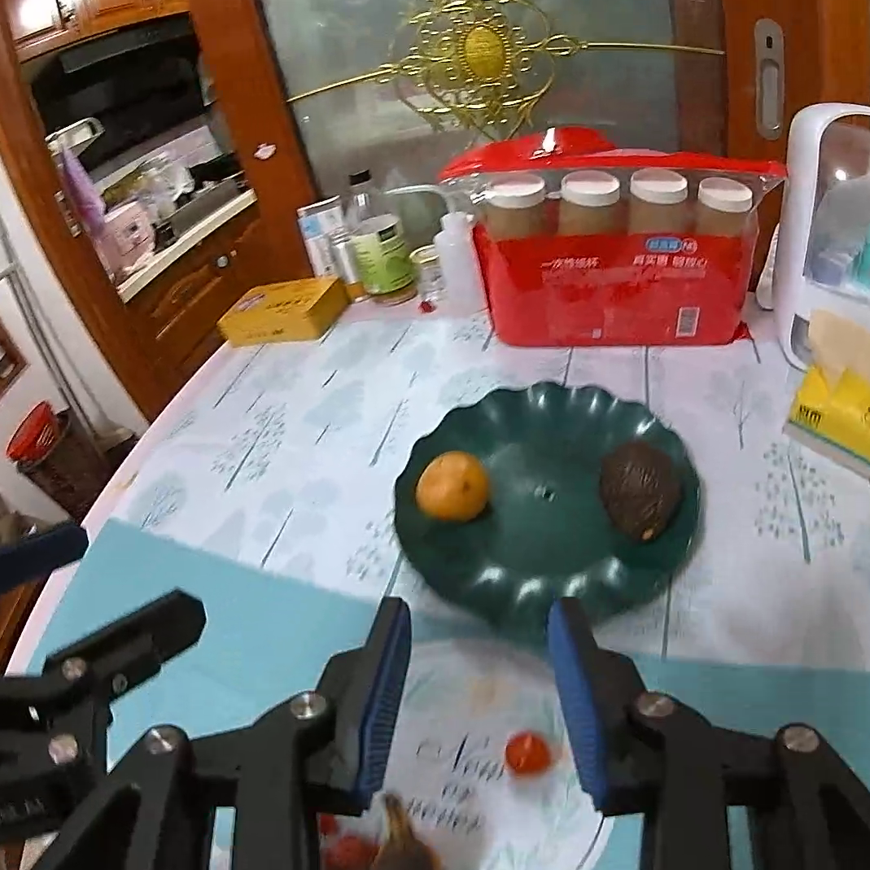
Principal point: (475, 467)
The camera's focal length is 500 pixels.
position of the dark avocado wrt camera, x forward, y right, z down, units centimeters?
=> (33.4, 11.2, 0.7)
